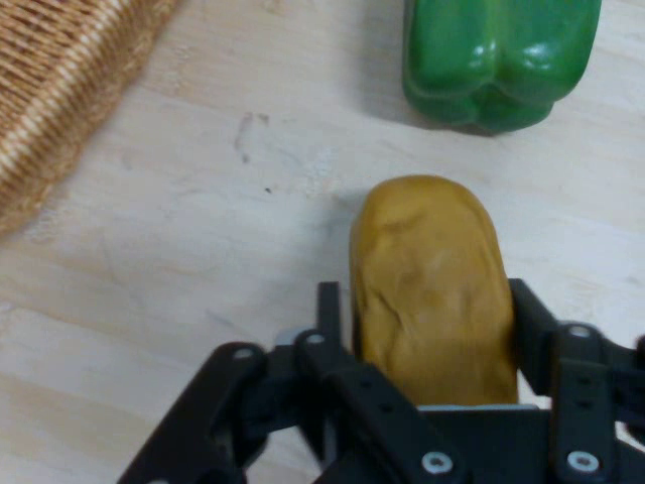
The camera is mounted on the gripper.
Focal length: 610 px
distance from camera to the green pepper seen at (499, 61), in mm? No need to be exact.
201mm
Now determine: the surface at (355, 387) or the surface at (19, 270), which is farther from the camera?
The surface at (19, 270)
Q: distance between the surface at (227, 92) and the green pepper seen at (499, 61), in mm? No need to be exact.
109mm
depth from camera for the surface at (24, 198)
Answer in mm. No need to be exact.
214mm
The surface at (397, 316) or the surface at (348, 71), farther from camera?
The surface at (348, 71)
